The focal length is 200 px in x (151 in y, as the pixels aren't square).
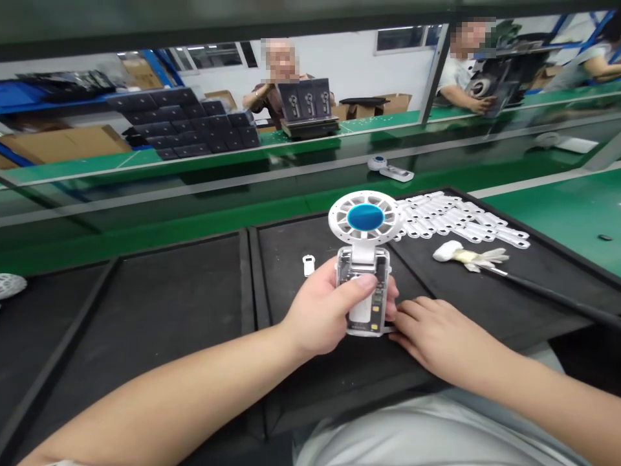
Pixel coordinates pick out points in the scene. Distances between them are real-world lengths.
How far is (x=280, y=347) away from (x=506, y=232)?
1.618 feet

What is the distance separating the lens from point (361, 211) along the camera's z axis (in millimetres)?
154

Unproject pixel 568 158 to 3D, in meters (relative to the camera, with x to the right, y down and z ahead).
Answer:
(0.969, -0.371, 0.652)

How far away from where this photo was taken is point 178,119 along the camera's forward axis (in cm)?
91.4

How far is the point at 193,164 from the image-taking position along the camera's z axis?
44.19 inches

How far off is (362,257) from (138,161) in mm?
1369

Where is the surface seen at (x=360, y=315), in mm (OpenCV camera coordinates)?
(46, 97, 178)

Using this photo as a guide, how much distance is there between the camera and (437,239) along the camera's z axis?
15.63 inches

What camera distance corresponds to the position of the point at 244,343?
0.656 ft

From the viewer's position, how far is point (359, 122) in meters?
1.214

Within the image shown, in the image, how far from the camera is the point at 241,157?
1075mm

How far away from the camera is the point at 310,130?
1.007m

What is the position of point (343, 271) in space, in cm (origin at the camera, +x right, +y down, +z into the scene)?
(3.0, 4.5, 17.9)

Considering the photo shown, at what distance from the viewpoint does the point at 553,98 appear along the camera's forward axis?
1.362 m

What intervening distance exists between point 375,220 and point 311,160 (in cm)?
122.9

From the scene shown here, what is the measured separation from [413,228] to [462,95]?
1520 mm

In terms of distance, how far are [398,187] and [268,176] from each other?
0.700 meters

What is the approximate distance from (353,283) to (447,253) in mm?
280
